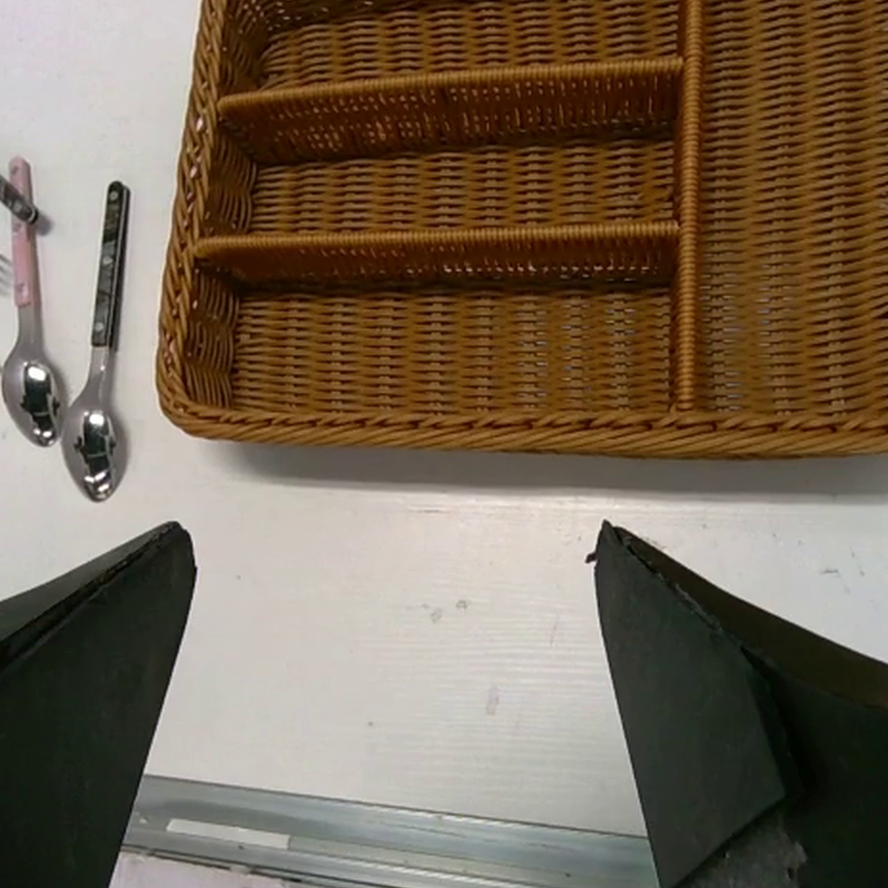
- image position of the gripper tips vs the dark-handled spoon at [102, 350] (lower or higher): lower
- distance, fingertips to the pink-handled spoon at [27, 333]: 448 millimetres
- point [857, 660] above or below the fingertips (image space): below
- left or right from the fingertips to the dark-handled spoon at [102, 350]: left
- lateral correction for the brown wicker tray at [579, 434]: right by 73 millimetres
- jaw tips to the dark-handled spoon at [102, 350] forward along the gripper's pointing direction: 275 millimetres
